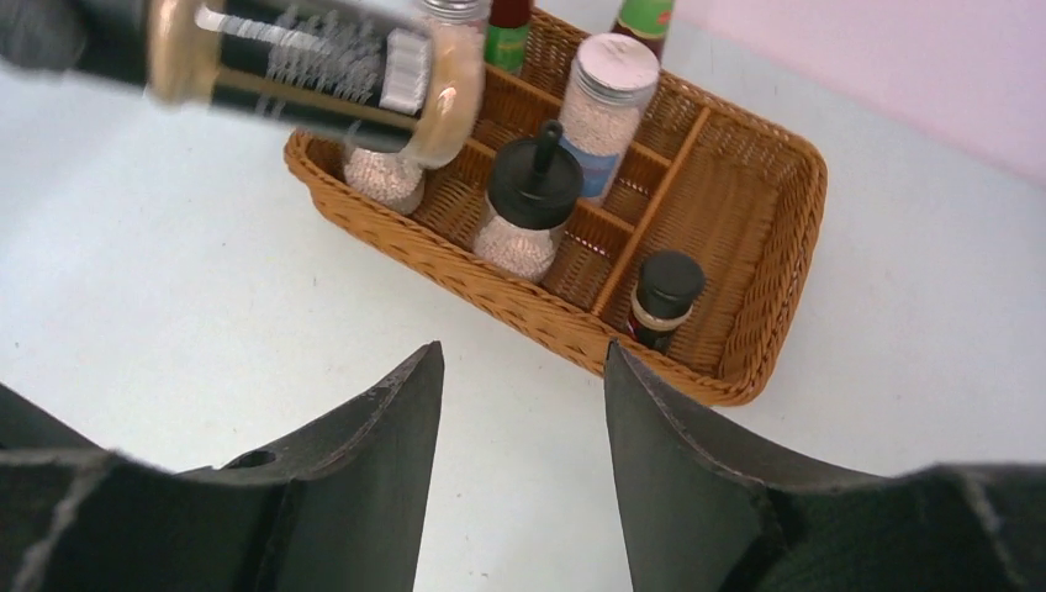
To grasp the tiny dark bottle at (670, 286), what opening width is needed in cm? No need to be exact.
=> Approximately 4 cm.
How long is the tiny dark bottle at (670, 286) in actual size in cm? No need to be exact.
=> Approximately 7 cm.
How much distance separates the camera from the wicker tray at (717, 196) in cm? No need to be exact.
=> Approximately 51 cm.
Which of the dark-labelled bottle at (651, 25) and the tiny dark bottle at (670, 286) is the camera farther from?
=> The dark-labelled bottle.
